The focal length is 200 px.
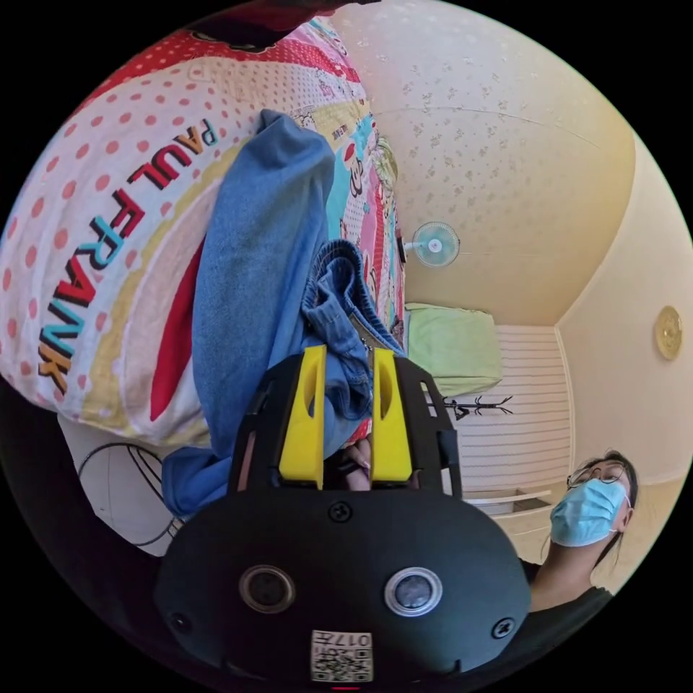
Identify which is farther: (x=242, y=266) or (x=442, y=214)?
(x=442, y=214)

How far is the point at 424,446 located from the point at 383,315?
0.648 m

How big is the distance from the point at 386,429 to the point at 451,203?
1660 millimetres

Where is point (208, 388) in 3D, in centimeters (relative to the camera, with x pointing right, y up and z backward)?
(-7.7, -1.8, -9.3)

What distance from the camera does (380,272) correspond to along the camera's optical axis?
0.641 metres

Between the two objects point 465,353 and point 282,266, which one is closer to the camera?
point 282,266

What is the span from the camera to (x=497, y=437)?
5.742ft

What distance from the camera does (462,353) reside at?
1914 mm

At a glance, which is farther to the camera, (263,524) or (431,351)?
(431,351)

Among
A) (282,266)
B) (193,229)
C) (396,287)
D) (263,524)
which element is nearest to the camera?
(263,524)

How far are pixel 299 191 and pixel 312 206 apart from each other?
3.4 cm

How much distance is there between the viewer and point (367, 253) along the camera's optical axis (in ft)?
1.643

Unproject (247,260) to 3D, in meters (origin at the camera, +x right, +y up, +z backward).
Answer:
(-0.060, 0.054, -0.101)

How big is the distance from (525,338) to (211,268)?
2.975m

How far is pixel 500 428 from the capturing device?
5.807 ft

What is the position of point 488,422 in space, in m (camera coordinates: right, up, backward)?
(1.490, -0.738, -1.835)

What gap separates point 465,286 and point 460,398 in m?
1.181

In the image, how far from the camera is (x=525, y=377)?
1.851m

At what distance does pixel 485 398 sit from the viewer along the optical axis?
6.290 ft

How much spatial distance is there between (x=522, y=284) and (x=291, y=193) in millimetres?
2340

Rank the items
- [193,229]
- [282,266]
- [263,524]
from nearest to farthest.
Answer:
[263,524] < [193,229] < [282,266]

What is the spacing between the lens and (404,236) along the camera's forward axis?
144.9 cm

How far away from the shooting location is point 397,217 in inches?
51.22
